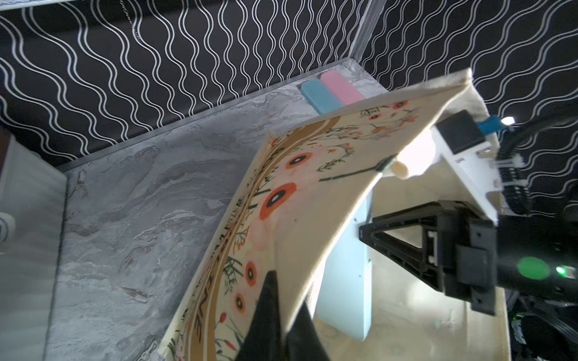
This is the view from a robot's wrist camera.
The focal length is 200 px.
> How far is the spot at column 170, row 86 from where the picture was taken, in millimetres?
Estimated at 467 mm.
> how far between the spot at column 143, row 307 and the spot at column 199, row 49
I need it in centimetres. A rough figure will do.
I get 48 cm.
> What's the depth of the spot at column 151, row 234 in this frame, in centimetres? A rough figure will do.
39 cm.
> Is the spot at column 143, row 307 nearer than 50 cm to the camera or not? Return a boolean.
true
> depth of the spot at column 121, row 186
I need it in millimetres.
Depth: 423 mm.
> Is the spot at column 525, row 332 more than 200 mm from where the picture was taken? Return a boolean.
true
